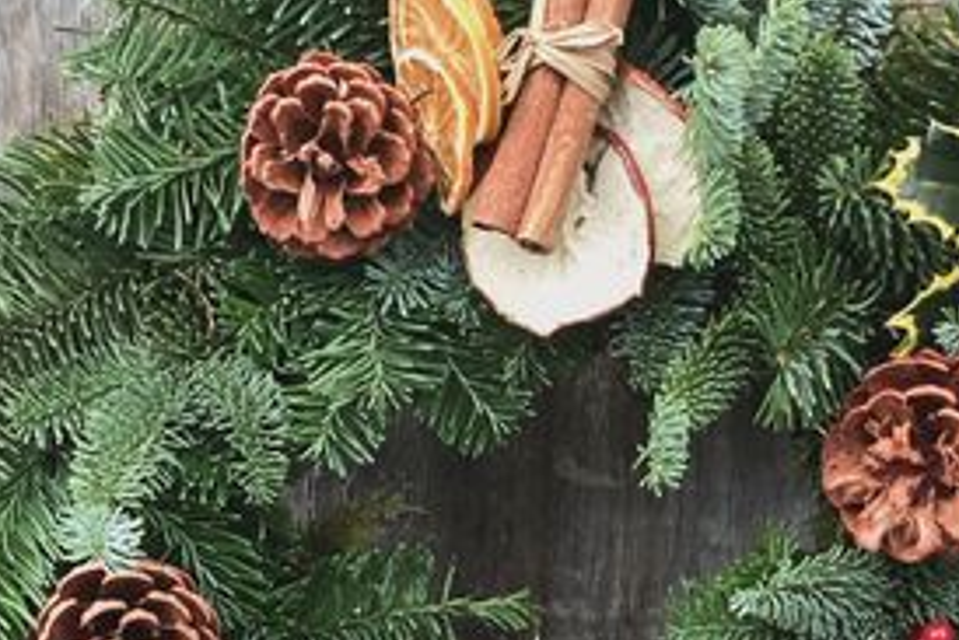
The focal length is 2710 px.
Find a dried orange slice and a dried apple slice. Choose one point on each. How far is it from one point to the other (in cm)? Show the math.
Dried orange slice: at (446, 47), depth ~ 67.6 cm
Dried apple slice: at (579, 257), depth ~ 68.9 cm
Offset across the image ~ 6.1 cm
Depth offset = 68.9 - 67.6 = 1.3 cm
Straight-line distance = sqrt(offset across the image**2 + depth offset**2) = sqrt(6.1**2 + 1.3**2) = 6.2 cm
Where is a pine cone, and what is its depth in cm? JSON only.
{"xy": [929, 456], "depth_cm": 65.3}
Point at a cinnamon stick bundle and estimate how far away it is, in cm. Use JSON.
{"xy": [540, 82], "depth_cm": 68.1}
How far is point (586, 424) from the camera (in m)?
0.816
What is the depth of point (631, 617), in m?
0.830
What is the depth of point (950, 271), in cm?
67.5
